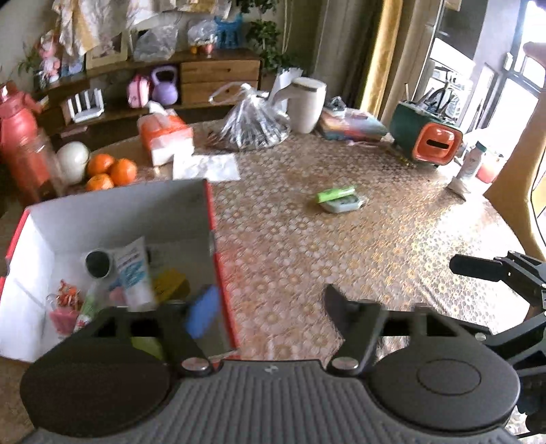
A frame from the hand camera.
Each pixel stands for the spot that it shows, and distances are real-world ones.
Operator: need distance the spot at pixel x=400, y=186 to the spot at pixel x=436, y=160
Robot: About 22.6 centimetres.
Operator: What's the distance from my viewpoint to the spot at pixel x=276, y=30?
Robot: Its depth is about 134.1 centimetres.
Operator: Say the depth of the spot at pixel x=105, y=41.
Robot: Somewhere near 109.7 centimetres.
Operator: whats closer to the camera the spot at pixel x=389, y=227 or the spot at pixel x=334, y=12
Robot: Looks like the spot at pixel x=389, y=227.
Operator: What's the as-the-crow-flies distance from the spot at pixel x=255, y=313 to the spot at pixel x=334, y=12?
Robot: Around 175.3 centimetres.
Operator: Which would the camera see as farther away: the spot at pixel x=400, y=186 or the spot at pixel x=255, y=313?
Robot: The spot at pixel x=400, y=186 lies farther out.
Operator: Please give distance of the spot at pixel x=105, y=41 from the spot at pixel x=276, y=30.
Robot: Straight line: 117.7 centimetres.
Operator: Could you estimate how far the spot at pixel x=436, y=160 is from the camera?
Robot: About 61.7 centimetres from the camera.
